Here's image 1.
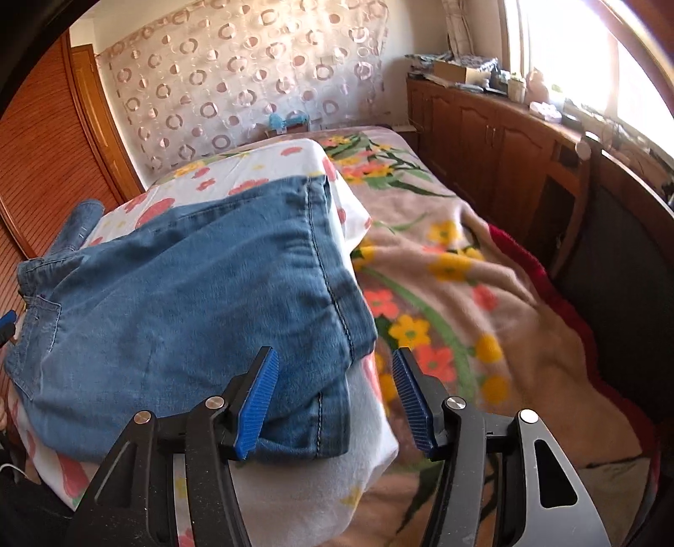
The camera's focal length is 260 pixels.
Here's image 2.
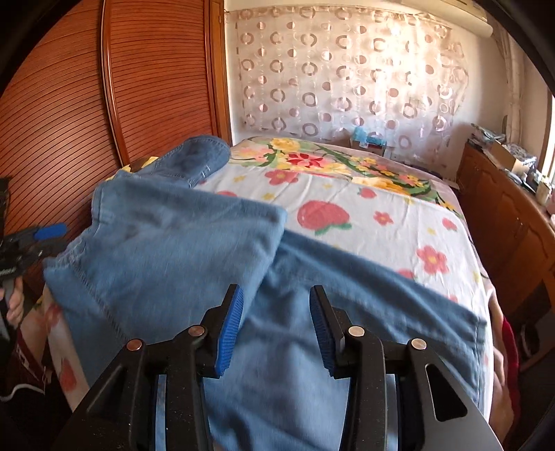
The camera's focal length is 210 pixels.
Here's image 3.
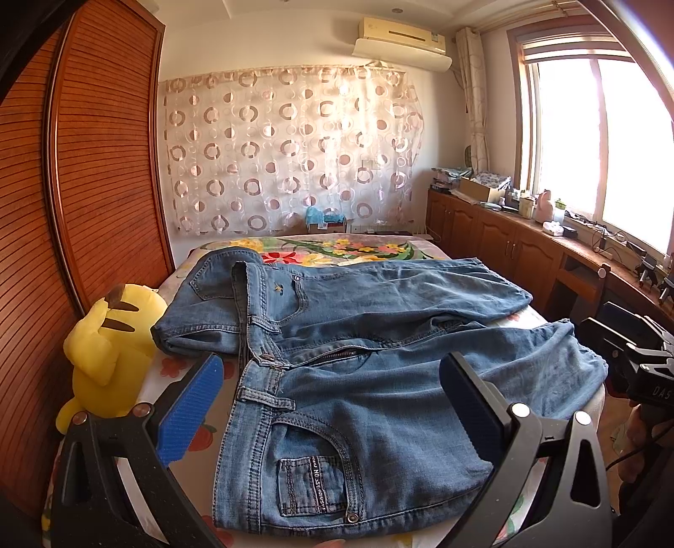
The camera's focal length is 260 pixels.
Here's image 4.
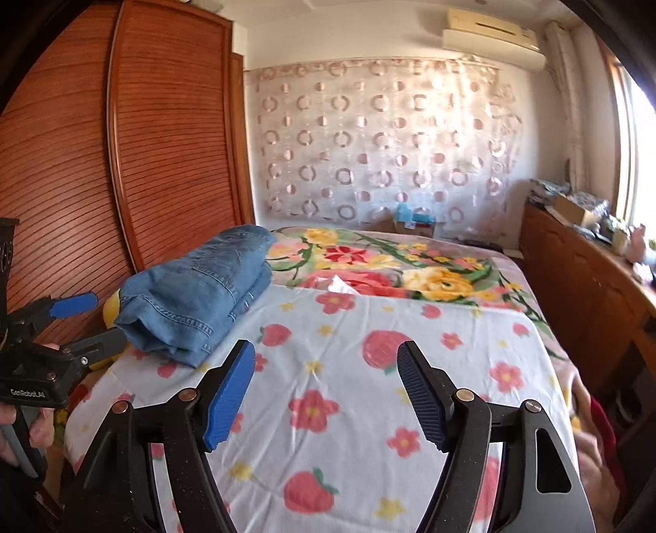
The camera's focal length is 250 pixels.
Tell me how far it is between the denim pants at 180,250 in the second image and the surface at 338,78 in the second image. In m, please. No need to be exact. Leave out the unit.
1.94
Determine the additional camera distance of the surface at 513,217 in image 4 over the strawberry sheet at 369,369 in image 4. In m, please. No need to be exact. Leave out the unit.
1.26
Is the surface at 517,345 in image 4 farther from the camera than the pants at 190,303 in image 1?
Yes.
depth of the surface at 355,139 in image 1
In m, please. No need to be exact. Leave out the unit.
1.09
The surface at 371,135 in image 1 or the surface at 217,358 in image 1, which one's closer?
surface at 217,358 in image 1
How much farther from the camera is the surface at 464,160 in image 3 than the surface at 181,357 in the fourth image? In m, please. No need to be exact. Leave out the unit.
1.70
